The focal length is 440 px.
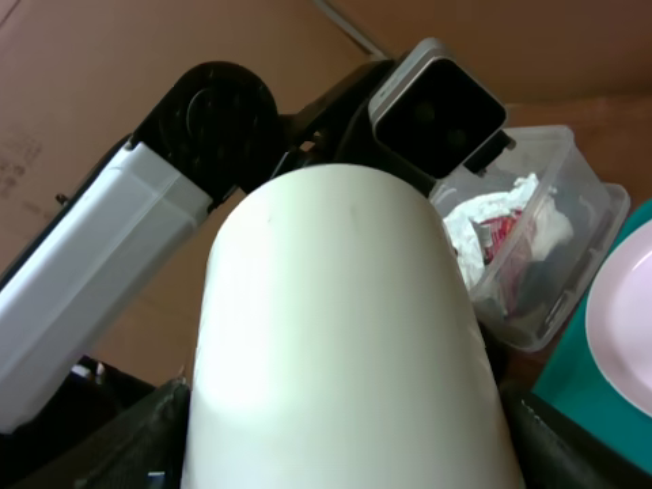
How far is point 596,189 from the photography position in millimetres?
404

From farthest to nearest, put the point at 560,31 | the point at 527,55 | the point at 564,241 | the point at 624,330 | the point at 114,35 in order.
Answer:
1. the point at 114,35
2. the point at 527,55
3. the point at 560,31
4. the point at 564,241
5. the point at 624,330

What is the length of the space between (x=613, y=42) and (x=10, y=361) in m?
0.566

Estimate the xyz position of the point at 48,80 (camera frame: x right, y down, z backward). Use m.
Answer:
(-0.469, -0.277, -0.759)

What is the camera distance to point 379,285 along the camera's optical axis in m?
0.084

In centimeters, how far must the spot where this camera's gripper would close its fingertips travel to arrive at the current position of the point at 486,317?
34.4

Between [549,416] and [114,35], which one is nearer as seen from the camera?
[549,416]

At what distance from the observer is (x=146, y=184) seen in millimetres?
225

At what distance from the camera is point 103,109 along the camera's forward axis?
0.790 metres

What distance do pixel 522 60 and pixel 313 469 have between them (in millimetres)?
602

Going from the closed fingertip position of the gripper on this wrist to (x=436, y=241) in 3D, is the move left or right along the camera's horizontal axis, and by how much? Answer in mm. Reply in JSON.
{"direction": "right", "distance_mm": 22}

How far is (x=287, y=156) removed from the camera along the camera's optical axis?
0.185 m

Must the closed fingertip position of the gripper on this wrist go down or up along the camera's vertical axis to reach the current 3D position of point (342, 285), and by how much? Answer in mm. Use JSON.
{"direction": "up", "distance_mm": 27}

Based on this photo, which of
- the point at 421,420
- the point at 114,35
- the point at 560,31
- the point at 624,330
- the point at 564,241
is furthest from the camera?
the point at 114,35

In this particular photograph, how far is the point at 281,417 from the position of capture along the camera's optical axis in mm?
71

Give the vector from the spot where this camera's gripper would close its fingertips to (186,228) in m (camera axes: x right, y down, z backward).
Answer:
(-0.078, -0.043, -0.145)

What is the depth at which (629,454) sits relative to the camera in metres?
0.301

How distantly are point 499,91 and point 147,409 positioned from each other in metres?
0.688

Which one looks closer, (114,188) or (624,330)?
(114,188)

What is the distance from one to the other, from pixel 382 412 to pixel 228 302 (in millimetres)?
40

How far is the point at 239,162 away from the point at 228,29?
705 mm

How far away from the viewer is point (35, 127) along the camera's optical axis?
769 mm

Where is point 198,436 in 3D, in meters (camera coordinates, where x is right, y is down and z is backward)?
(-0.023, 0.035, -0.081)

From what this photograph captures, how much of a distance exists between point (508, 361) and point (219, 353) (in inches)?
15.87

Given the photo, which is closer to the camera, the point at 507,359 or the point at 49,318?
the point at 49,318

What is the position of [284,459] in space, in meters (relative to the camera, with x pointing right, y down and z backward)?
(-0.006, 0.033, -0.068)

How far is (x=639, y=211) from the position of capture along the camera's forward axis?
1.237ft
